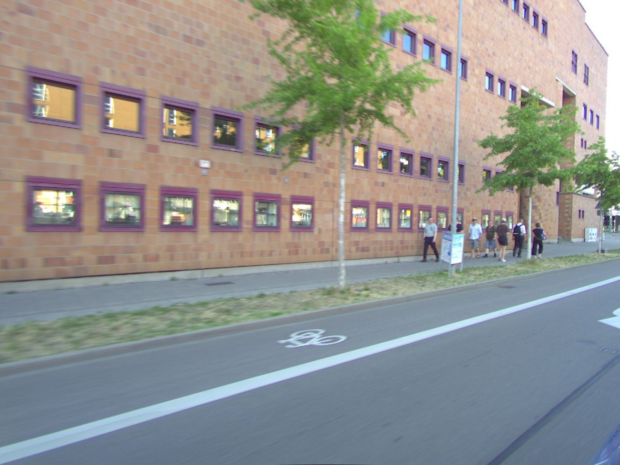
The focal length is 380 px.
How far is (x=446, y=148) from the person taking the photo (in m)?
15.6

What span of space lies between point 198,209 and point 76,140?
2.82 meters

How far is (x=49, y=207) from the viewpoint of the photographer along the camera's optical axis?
7978 millimetres

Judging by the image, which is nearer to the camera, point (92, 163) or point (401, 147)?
point (92, 163)

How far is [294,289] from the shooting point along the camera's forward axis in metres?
8.20

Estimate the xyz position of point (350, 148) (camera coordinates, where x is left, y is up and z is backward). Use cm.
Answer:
(-133, 263, -1243)

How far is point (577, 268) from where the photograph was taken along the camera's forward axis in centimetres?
1438

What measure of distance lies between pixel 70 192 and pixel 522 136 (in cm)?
1364

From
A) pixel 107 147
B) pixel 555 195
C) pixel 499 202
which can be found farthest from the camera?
pixel 555 195

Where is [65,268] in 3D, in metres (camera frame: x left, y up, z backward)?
(4.88, -0.70, -7.90)

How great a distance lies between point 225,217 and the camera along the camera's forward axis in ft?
33.9

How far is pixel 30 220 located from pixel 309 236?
21.9ft

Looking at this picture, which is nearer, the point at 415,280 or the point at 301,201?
the point at 415,280

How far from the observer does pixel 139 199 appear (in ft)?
28.5

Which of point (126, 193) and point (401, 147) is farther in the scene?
point (401, 147)

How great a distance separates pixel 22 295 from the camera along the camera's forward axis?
280 inches

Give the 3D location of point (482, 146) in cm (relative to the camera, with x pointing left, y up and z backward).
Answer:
(-795, 380, -1736)

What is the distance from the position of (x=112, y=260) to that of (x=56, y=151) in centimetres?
235

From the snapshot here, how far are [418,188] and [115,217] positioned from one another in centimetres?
1052

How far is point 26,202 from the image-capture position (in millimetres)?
7510

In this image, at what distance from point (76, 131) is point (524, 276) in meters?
12.6

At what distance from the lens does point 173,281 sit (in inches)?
357

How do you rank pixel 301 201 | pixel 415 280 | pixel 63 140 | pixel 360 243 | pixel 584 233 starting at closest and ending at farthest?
pixel 63 140 < pixel 415 280 < pixel 301 201 < pixel 360 243 < pixel 584 233
